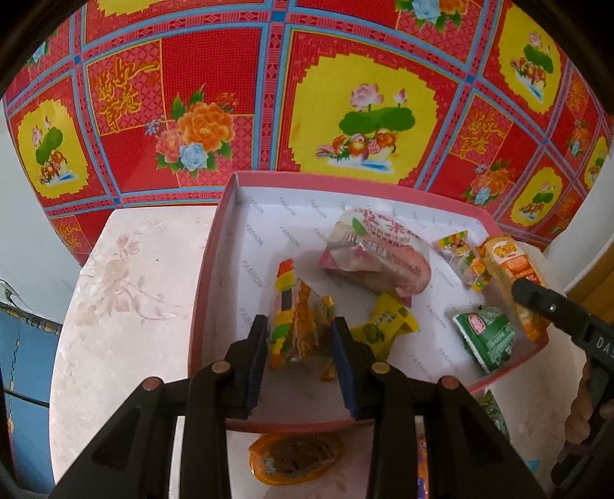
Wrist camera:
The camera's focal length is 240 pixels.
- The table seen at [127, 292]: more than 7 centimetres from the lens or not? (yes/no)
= yes
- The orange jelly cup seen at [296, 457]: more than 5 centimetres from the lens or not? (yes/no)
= yes
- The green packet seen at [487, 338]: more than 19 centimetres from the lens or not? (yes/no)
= no
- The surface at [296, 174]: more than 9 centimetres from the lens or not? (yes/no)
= yes
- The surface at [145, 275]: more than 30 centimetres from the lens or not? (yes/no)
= no
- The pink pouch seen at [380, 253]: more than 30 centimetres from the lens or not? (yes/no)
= no
